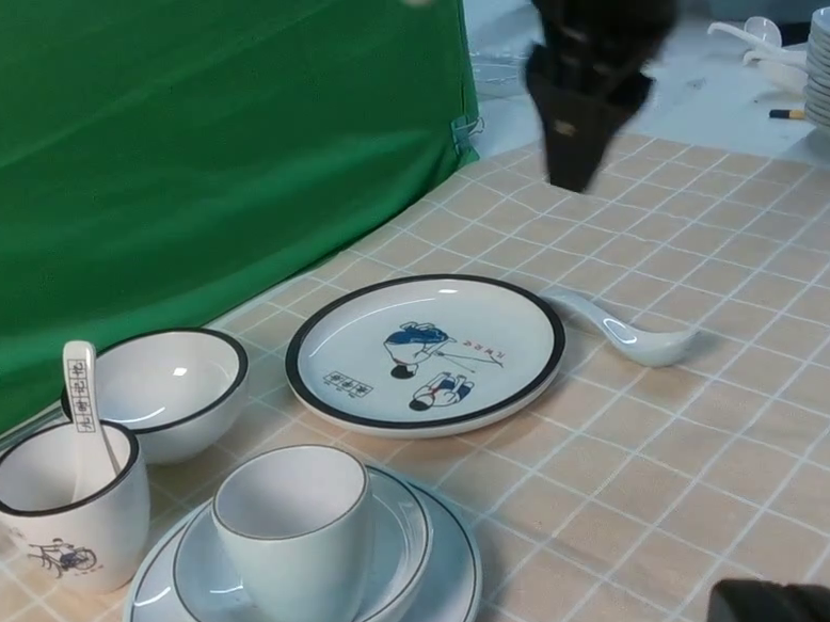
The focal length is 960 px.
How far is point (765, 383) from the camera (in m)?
0.618
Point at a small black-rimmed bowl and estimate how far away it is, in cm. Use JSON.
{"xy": [174, 371], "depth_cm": 62.8}
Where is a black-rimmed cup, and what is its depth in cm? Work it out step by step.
Pixel: (79, 537)
Edges: (65, 422), (70, 588)
Size in pixels = sqrt((70 - 65)^2 + (588 - 422)^2) = 166 px
Real size ≈ 8.8 cm
Distance = focal length * real size / size in pixels = 960 * 8.8 / 166 = 50.9 cm
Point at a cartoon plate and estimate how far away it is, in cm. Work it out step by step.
Pixel: (426, 355)
Edges: (286, 362), (563, 350)
Size in pixels = sqrt((563 - 286)^2 + (362 - 350)^2) = 277 px
Real size ≈ 18.6 cm
Distance = focal length * real size / size in pixels = 960 * 18.6 / 277 = 64.5 cm
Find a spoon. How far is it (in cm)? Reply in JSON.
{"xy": [653, 350], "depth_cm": 63.9}
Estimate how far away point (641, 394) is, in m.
0.620
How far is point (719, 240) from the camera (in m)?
0.776
